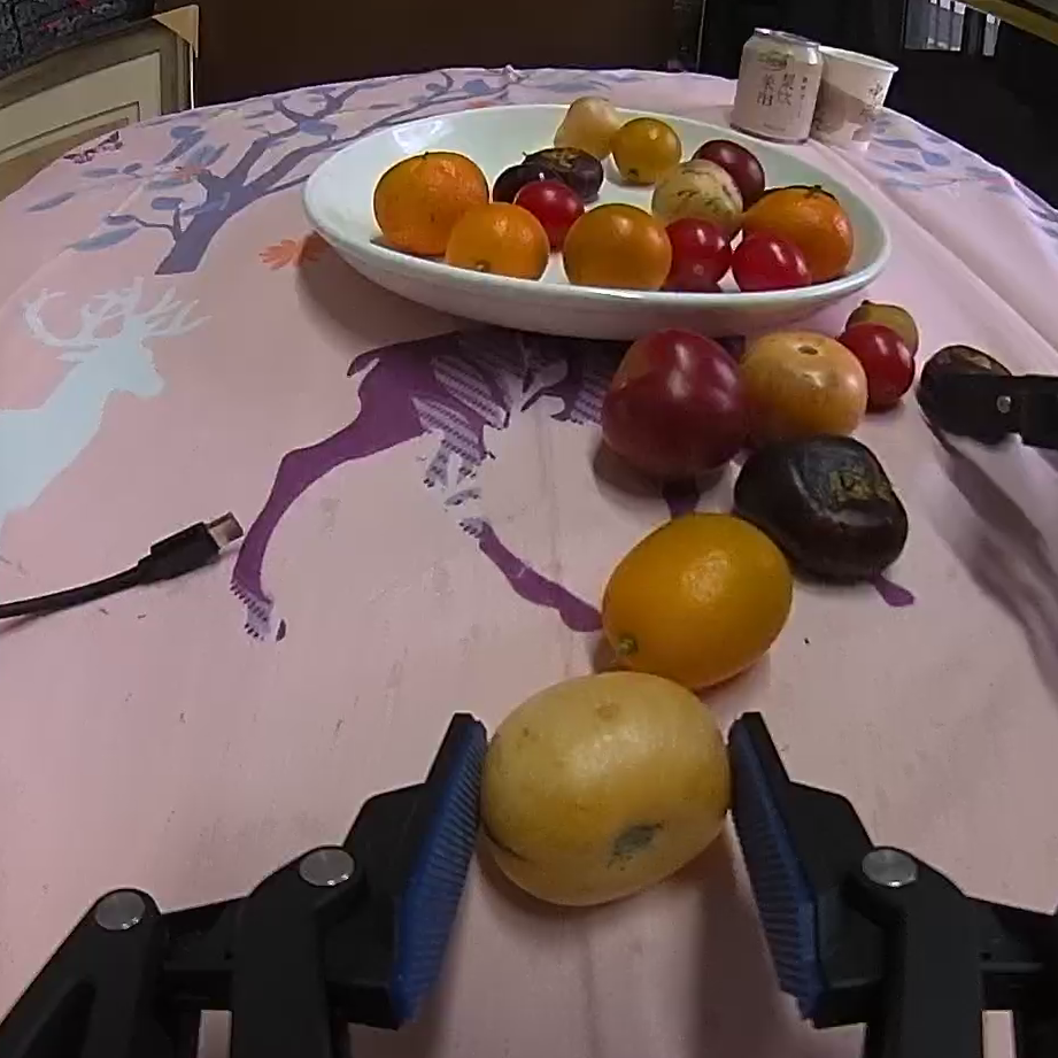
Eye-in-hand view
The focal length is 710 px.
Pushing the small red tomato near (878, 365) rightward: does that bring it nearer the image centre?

No

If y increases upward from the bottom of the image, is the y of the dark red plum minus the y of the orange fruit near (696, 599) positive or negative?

Positive

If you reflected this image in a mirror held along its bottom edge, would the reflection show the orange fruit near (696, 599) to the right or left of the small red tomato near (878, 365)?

Left

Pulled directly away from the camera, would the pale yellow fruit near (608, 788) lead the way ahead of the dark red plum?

No

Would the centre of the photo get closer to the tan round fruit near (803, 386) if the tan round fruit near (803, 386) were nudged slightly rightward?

No

